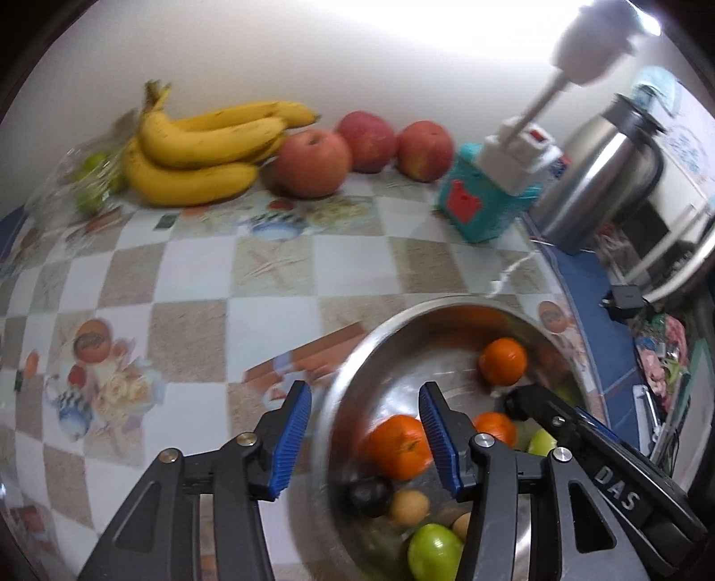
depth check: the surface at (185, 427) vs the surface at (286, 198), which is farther the surface at (286, 198)
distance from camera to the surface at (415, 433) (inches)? 5.5 inches
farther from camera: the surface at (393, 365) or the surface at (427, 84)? the surface at (427, 84)
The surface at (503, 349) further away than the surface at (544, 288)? no
